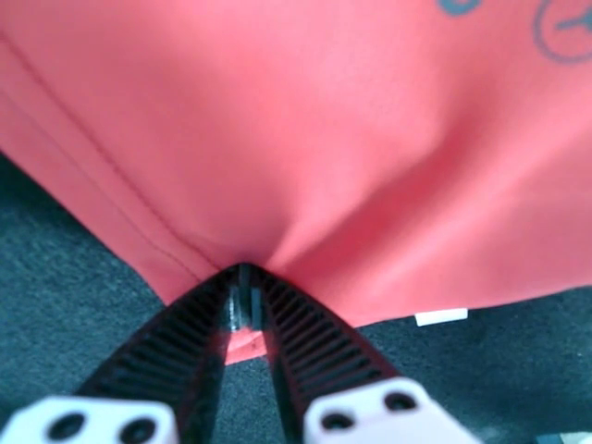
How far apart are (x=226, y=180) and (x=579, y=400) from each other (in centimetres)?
16.2

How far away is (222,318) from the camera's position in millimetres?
107

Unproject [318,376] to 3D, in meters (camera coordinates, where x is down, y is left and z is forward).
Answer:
(0.032, -0.007, 0.084)

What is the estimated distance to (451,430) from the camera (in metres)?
0.070

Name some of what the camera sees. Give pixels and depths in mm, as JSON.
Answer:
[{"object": "white tag", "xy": [439, 318], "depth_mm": 146}]

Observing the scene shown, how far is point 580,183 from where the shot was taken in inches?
4.39

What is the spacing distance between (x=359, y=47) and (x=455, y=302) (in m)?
0.083

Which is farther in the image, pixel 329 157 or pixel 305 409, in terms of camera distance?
pixel 329 157

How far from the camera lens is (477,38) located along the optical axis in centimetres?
9.8

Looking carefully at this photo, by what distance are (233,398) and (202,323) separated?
0.111 meters

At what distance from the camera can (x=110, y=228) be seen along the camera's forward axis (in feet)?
0.442

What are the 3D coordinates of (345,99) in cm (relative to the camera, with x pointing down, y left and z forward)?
(-3.0, -1.5, 10.8)

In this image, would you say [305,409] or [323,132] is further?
[323,132]

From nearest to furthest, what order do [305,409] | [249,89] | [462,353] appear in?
1. [305,409]
2. [249,89]
3. [462,353]

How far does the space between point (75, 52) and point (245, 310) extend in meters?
0.082

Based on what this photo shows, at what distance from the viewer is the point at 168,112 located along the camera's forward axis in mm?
113

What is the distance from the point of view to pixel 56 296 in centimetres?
15.9

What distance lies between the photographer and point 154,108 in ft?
0.371
